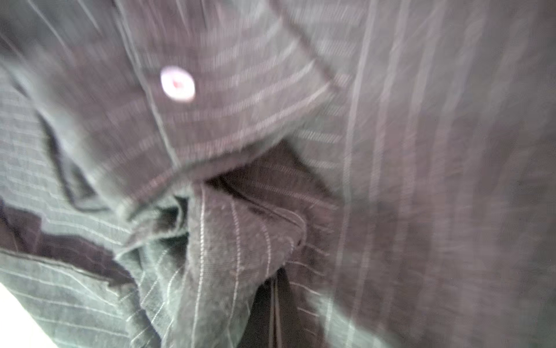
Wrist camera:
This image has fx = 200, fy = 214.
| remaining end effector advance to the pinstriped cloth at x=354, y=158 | 0.8 inches |
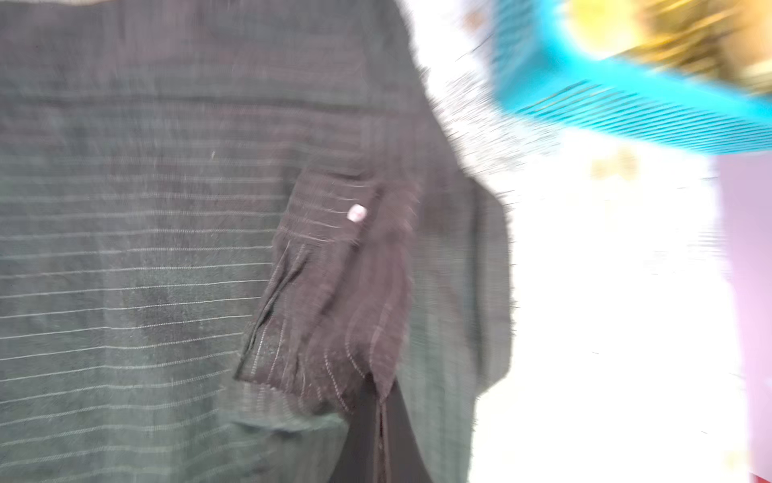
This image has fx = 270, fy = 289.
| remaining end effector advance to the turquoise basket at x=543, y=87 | 6.4 inches |
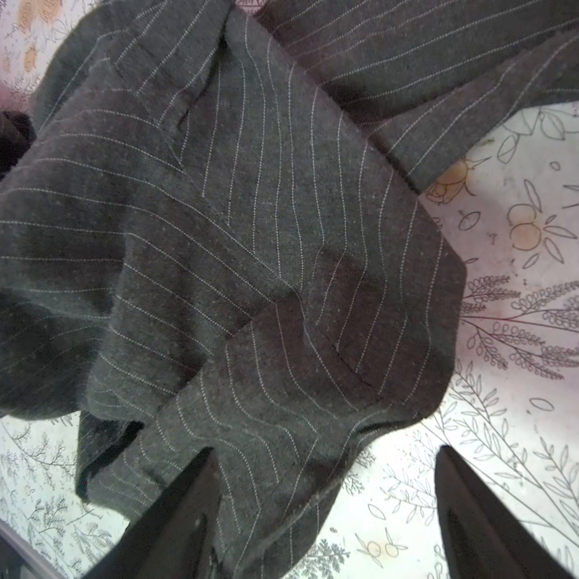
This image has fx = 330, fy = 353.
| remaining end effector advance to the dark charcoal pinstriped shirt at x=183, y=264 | 2.8 inches |
